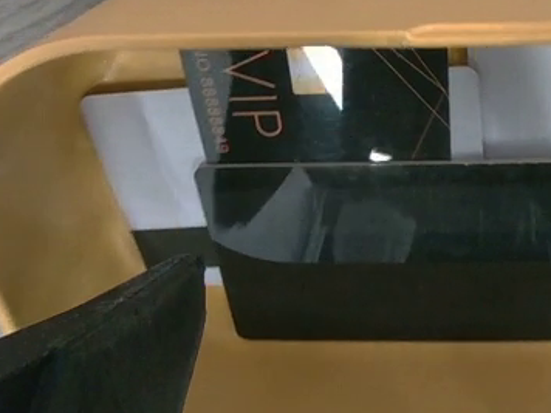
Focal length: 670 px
depth reading for the spot at pixel [364, 187]: 14.9 cm.
the spot at pixel [155, 45] distance from lens: 10.1 cm.
the spot at pixel [147, 198] z-depth: 16.7 cm.
the spot at pixel [155, 146] depth estimate: 15.8 cm.
closer to camera (the spot at pixel [28, 393] vs the spot at pixel [206, 149]): The spot at pixel [28, 393].
depth reading for the spot at pixel [87, 243]: 16.4 cm.
